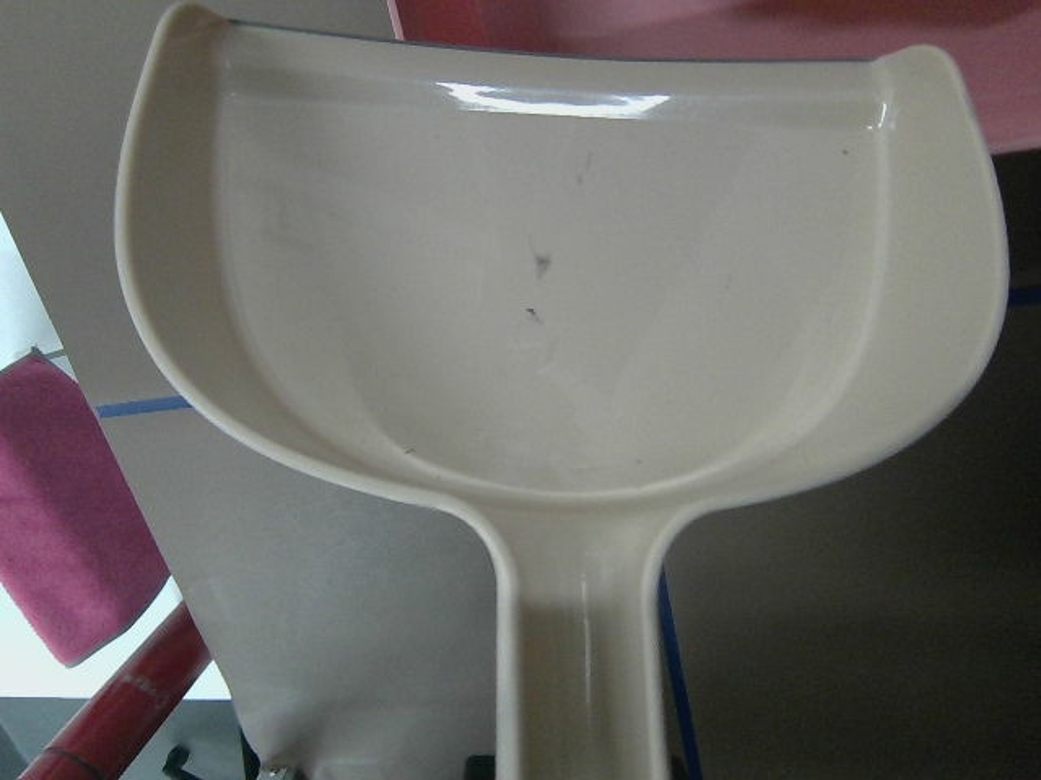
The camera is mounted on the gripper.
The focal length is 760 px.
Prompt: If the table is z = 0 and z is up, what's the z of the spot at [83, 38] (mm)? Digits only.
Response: 0

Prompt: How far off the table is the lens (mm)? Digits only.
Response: 428

